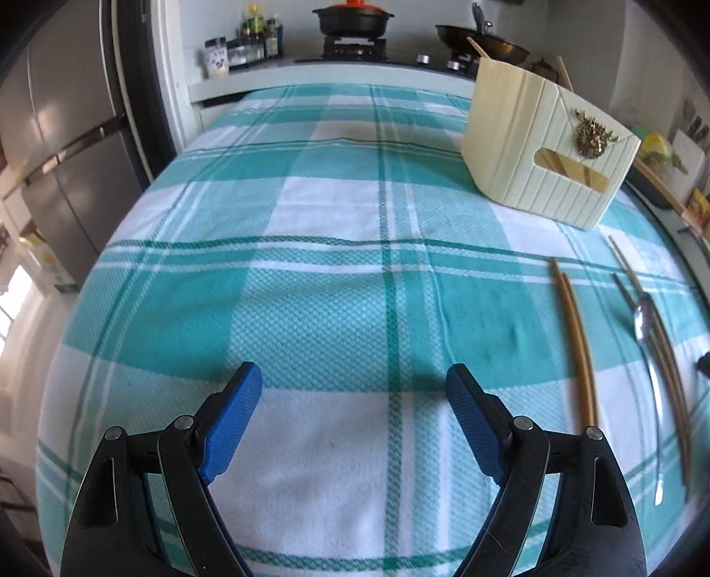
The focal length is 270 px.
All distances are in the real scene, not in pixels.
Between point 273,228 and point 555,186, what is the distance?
0.243 meters

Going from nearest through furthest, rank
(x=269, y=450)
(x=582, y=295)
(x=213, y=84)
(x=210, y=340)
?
(x=269, y=450), (x=210, y=340), (x=582, y=295), (x=213, y=84)

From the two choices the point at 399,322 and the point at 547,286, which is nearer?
the point at 399,322

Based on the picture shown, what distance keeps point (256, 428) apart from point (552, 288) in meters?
0.202

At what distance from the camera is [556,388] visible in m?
0.115

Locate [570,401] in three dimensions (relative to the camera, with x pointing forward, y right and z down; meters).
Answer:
(0.109, 0.123, 0.061)

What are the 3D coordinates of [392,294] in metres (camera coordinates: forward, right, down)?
(0.148, 0.021, 0.001)

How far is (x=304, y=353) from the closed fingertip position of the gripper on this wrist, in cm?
2.4

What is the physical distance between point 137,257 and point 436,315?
214 millimetres

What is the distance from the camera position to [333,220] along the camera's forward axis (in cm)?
18.6

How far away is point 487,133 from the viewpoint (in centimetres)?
19.8

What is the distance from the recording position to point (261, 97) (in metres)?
0.433

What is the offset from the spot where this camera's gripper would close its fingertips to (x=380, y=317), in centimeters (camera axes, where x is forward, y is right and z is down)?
(1.0, 1.4, -2.3)

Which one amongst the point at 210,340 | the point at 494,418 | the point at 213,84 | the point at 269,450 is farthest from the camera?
the point at 213,84

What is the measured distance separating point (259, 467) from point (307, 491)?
2.2 cm

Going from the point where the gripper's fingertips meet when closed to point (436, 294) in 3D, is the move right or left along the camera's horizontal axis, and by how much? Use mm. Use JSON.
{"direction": "right", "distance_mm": 47}

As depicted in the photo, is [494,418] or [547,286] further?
[547,286]

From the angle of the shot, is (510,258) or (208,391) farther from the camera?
(510,258)

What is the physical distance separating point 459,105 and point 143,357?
0.641m

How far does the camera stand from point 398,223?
187 mm

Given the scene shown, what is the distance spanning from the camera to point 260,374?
0.377ft

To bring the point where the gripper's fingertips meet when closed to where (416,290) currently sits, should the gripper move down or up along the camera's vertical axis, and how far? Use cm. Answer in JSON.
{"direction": "up", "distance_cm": 3.6}

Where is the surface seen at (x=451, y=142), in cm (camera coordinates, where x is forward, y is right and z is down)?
(29.9, 12.7, -19.5)

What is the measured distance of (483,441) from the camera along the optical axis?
0.073 m

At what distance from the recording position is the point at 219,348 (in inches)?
4.92

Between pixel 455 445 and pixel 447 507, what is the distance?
0.096ft

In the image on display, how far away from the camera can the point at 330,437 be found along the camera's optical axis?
103mm
